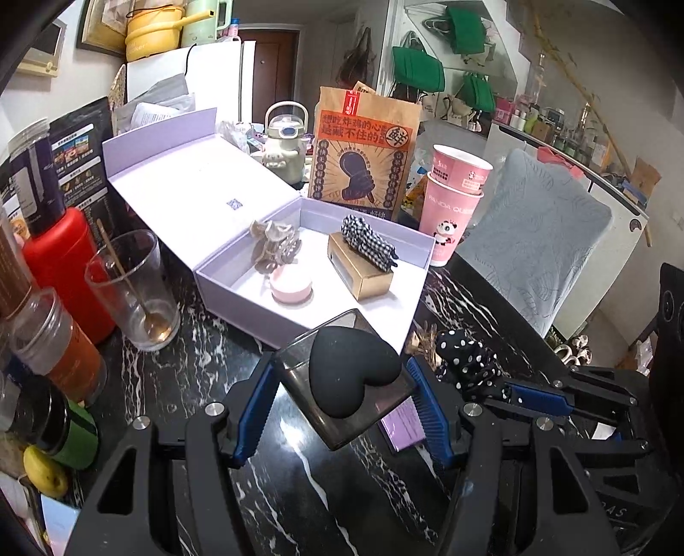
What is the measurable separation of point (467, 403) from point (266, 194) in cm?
36.8

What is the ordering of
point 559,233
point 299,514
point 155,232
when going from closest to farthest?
point 299,514 < point 155,232 < point 559,233

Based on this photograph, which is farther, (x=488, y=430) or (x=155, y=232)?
(x=155, y=232)

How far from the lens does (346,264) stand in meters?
0.324

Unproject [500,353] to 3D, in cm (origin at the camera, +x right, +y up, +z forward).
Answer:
(20.2, -8.1, 28.3)

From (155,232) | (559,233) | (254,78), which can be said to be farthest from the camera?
(254,78)

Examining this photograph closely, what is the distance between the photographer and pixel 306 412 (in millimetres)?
85

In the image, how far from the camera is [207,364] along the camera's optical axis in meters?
0.236

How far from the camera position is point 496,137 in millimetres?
1267

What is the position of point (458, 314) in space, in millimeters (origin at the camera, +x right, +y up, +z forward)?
(157, -33, 327)

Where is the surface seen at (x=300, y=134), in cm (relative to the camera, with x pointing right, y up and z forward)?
(-8.8, 33.8, 49.4)

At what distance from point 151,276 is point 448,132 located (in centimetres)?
247.9

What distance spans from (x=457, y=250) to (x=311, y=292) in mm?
727

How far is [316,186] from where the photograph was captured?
1.280 feet

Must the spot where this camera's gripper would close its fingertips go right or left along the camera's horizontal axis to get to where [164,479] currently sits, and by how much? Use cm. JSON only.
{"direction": "left", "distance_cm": 5.3}

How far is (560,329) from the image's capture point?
1.224m

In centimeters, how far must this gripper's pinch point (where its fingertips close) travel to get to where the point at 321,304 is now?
18.2

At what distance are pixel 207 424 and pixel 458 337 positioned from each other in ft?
0.380

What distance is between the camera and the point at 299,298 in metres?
0.300

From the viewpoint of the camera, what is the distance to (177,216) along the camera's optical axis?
26.6cm

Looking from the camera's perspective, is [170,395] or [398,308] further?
[398,308]

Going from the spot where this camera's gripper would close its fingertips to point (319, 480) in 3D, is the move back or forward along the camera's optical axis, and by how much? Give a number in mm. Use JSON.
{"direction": "forward", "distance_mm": 41}

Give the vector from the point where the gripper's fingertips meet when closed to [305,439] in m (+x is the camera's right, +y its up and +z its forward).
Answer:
(-0.030, -0.094, 0.067)

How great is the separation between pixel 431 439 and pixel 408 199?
2.224 metres

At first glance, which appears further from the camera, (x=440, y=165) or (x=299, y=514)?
(x=440, y=165)

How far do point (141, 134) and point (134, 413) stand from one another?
36.4 centimetres

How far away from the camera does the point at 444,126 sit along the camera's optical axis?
6.262 ft
